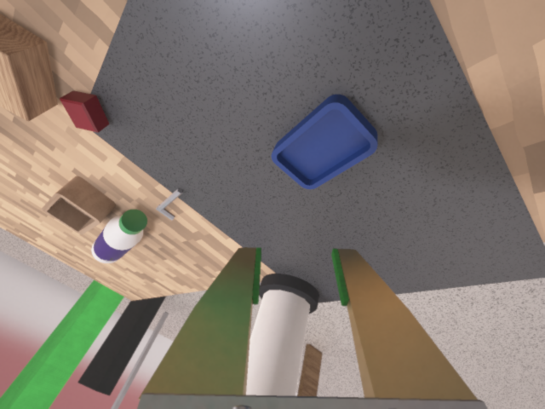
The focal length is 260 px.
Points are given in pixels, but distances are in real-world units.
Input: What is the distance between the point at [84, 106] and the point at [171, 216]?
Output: 0.152 m.
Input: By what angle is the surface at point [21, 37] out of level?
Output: 90°.
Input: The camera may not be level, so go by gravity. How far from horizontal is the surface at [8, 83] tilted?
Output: 0°.
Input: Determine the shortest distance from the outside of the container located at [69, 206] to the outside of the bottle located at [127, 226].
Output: 0.007 m.
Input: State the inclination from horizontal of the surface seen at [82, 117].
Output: 1°.
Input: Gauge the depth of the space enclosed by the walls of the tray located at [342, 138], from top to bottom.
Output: 0.008 m.
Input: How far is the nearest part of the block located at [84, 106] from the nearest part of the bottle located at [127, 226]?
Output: 0.114 m.
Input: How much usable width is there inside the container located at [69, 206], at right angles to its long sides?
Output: 0.046 m.
